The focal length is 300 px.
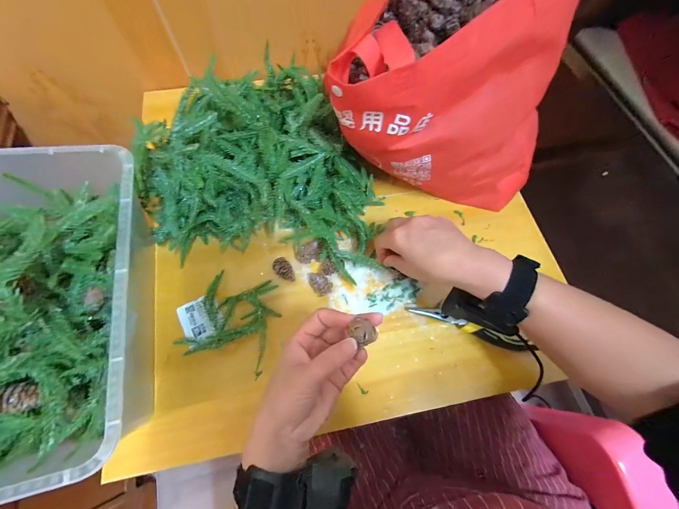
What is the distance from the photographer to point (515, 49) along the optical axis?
32.2 cm

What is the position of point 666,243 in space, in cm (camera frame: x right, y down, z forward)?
(54.6, -1.8, 49.3)

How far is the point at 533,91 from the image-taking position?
365 mm

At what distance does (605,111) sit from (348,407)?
0.68 meters

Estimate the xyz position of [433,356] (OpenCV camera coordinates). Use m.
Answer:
(0.118, 0.127, 0.368)

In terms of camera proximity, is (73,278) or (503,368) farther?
(503,368)

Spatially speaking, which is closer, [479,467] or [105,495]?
[479,467]

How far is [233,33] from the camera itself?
0.52 metres

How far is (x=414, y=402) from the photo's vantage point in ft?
1.14

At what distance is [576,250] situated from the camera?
70.2 centimetres

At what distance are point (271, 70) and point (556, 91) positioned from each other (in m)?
0.62

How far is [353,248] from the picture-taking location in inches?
16.74

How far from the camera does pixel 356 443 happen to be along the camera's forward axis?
0.37 meters

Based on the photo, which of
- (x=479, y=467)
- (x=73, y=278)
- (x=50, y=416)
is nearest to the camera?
(x=50, y=416)

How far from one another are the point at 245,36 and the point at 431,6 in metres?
0.32

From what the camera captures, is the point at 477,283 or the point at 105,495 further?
the point at 105,495

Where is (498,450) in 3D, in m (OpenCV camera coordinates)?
(0.195, 0.240, 0.361)

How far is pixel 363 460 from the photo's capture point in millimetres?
364

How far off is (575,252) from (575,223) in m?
0.08

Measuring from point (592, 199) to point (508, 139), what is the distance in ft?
1.27

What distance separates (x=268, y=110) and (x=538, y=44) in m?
0.34

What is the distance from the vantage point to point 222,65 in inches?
21.11

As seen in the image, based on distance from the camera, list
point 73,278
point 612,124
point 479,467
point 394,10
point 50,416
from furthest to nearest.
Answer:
point 612,124, point 394,10, point 479,467, point 73,278, point 50,416
